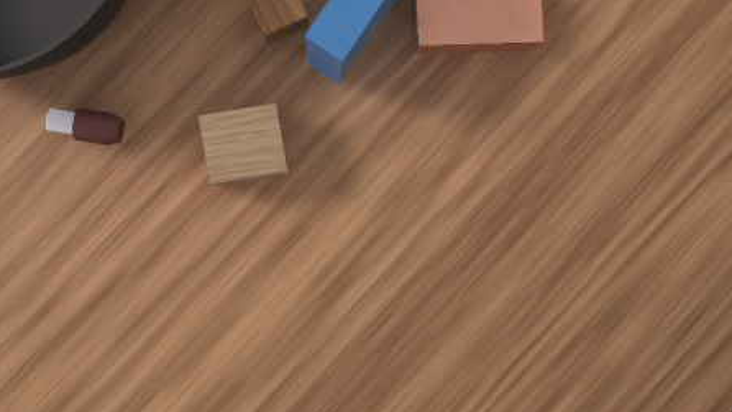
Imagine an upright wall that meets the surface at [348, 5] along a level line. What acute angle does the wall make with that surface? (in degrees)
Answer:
90 deg.
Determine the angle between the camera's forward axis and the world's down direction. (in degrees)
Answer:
4 deg.
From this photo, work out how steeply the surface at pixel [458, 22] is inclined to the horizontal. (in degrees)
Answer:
0 deg.
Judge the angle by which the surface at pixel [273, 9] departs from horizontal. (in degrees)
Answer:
0 deg.
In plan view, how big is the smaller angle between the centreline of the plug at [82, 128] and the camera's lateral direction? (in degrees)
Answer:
9 deg.
